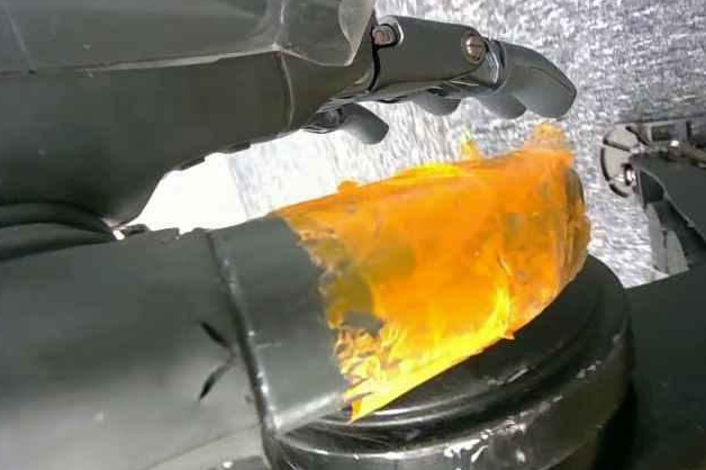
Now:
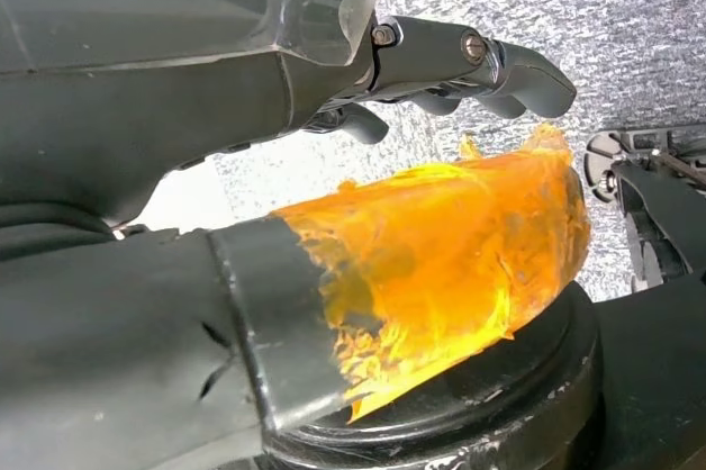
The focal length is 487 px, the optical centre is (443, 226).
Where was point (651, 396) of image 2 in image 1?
[685, 381]
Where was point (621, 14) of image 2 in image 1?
[636, 3]
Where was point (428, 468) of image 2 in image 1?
[449, 453]
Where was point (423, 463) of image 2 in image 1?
[442, 448]
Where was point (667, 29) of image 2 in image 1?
[684, 17]
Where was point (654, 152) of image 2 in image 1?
[674, 143]
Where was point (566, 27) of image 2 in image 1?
[579, 19]
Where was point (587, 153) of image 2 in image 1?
[603, 147]
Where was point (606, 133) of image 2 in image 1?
[623, 126]
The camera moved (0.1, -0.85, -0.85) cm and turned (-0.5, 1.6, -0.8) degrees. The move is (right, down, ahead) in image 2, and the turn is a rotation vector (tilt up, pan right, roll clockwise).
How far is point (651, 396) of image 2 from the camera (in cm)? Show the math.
Same point in image 1: (685, 381)
Lens distortion: small
Without the rotation = (685, 381) rotated by (0.5, -1.6, 0.8) degrees = (666, 378)
Disparity in y = 378 - 396 = -18 px
Pixels from centre = 378 - 226 = 152 px
Depth = (focal length * move down - pixels from centre * move ahead) / disparity = (487 * (-0.85) - 152 * (-0.85)) / (-18) = (-413.95 - (-129.2)) / (-18) = -284.75 / (-18) = 15.8 cm
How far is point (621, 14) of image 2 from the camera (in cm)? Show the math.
Same point in image 1: (636, 3)
Lens distortion: small
Without the rotation = (636, 3) rotated by (0.5, -1.6, 0.8) degrees = (624, 3)
Disparity in y = 3 - 14 = -11 px
Pixels from centre = 3 - 226 = -223 px
Depth = (focal length * move down - pixels from centre * move ahead) / disparity = (487 * (-0.85) - (-223) * (-0.85)) / (-11) = (-413.95 - 189.55) / (-11) = -603.5 / (-11) = 54.9 cm
